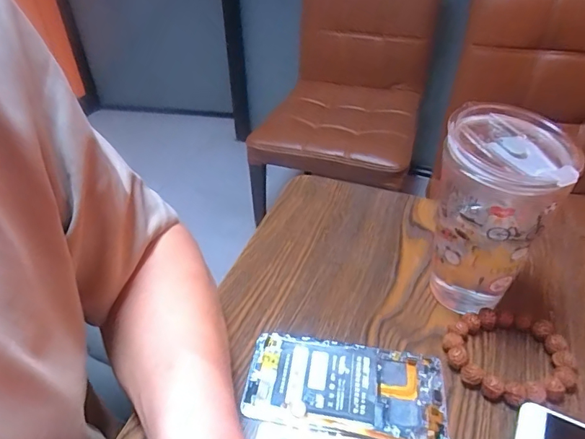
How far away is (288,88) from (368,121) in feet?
1.53

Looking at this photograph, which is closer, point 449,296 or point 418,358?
point 418,358

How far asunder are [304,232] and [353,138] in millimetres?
864

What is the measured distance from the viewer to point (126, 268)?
31.6 cm

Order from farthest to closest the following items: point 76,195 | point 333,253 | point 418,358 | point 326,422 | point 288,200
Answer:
point 288,200 > point 333,253 > point 418,358 > point 326,422 > point 76,195

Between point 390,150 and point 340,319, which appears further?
point 390,150

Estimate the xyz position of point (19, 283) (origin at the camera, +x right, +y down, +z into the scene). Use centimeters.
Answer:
(-13.6, 3.2, 21.7)

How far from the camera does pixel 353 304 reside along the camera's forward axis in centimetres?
40.1

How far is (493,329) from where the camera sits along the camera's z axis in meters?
0.38

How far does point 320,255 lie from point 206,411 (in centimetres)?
23.5

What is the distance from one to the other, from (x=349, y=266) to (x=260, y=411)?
0.557 ft

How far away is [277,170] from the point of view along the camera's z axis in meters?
1.27

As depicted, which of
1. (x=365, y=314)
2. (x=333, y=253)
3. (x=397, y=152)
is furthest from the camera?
(x=397, y=152)

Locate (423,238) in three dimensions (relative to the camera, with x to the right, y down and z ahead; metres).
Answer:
(0.131, 0.019, 0.465)

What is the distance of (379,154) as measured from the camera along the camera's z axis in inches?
46.59

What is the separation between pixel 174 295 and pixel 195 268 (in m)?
0.04

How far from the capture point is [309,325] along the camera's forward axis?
0.38 m

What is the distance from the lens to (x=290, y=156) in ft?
4.05

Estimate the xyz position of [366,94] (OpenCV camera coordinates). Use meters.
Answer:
(0.232, -0.395, 1.449)

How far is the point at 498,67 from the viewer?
987 mm

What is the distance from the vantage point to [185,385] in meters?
0.25

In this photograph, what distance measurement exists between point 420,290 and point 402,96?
1.09 metres
